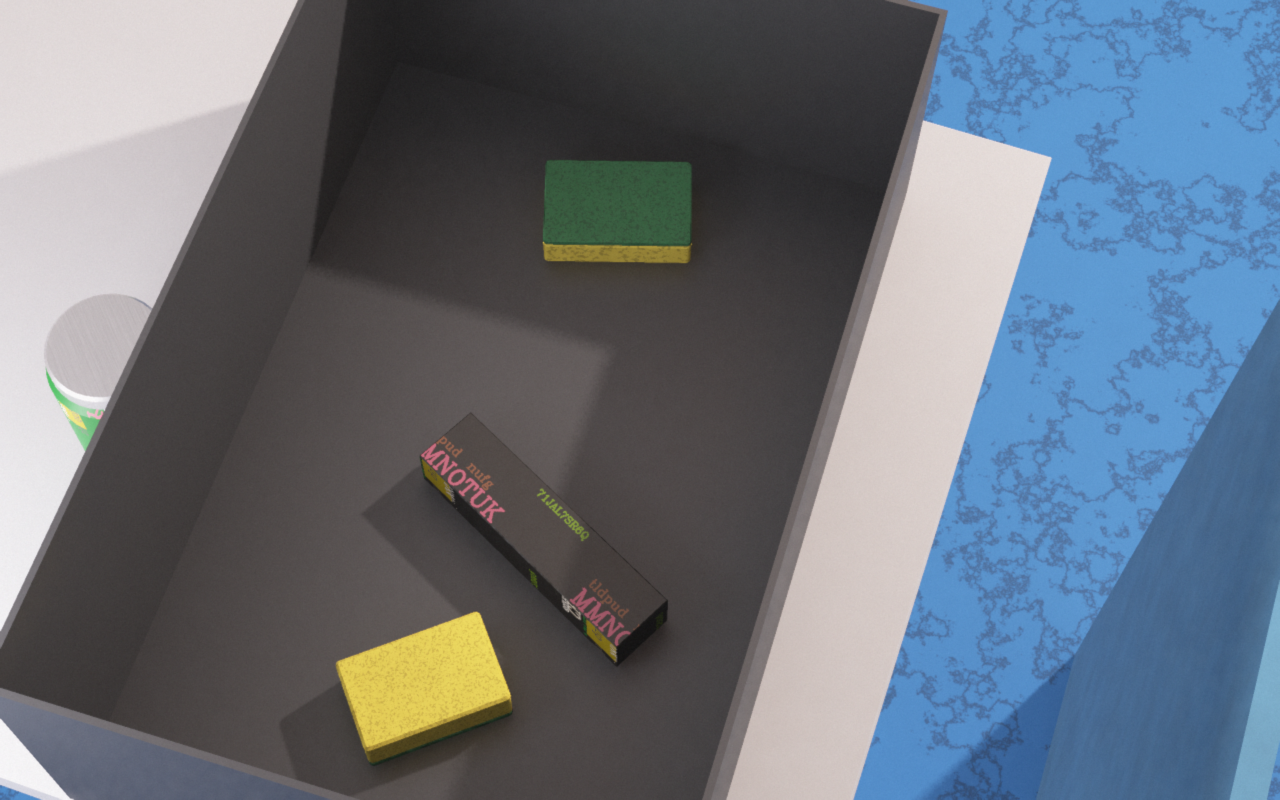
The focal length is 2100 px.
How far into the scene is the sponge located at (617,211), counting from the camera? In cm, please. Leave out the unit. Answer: 150
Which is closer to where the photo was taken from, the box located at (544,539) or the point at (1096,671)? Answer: box located at (544,539)
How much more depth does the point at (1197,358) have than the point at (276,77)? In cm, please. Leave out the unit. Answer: 121
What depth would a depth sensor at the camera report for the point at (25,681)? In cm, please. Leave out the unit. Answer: 120
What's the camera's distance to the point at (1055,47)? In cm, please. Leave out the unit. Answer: 275
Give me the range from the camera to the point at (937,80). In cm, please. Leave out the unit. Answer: 272
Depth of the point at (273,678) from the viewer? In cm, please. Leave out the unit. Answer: 137
